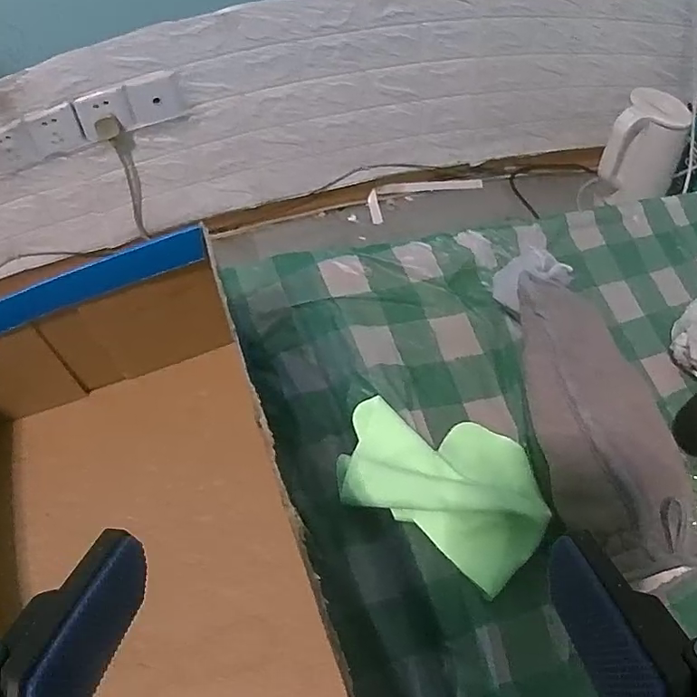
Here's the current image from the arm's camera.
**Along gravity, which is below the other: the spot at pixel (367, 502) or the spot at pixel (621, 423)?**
spot at pixel (367, 502)

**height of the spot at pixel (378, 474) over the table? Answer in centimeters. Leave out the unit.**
2.0

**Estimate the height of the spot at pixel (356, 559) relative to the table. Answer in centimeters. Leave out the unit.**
0.0

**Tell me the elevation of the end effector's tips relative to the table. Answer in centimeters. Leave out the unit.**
17.2

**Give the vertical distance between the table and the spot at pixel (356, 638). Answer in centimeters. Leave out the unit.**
0.0

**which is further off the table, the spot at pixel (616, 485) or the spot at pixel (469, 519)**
spot at pixel (616, 485)

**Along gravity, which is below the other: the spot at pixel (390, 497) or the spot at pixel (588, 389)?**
spot at pixel (390, 497)

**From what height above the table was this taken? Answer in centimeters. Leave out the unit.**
30.0

